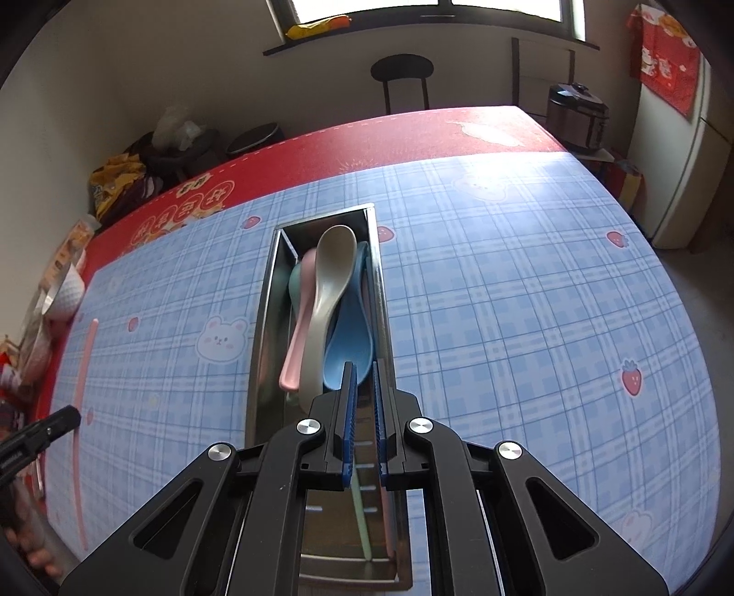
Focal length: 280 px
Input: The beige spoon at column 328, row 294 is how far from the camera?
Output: roughly 20.8 cm
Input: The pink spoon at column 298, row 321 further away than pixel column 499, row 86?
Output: no
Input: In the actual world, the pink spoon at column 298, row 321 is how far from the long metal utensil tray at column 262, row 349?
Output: roughly 4.1 cm
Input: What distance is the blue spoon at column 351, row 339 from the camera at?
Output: roughly 19.8 cm
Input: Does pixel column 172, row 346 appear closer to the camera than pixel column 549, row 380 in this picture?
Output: no
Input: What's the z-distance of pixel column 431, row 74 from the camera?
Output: roughly 86.2 cm
